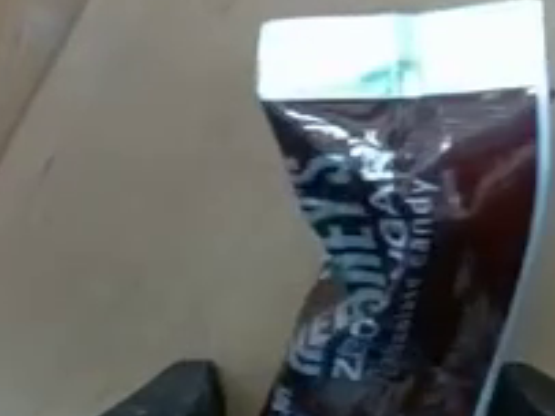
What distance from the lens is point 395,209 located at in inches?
3.10

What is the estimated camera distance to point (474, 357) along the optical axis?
8.9cm

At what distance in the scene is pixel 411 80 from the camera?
0.08 meters

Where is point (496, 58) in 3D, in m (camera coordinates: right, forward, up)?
(0.019, 0.079, 0.013)

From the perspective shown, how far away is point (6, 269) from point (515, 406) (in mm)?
56

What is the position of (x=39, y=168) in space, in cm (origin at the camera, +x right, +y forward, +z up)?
(-2.5, 9.3, 0.4)

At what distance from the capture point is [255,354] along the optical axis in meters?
0.10

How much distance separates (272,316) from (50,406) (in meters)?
0.03

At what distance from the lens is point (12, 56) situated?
8.9cm

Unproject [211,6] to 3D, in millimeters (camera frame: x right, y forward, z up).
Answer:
(-7, 91, 20)

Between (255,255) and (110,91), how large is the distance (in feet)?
0.08

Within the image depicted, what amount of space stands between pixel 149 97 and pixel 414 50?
0.03m

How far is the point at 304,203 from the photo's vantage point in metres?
0.08

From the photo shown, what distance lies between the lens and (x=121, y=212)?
3.74 inches

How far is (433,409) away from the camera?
0.304 ft

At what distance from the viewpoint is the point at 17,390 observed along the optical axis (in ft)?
0.32
